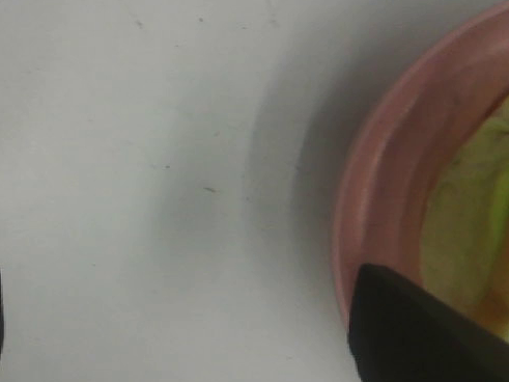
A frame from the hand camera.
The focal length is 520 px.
Determine how far the end effector tips are from the pink plate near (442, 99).
(A) 320 mm
(B) 167 mm
B
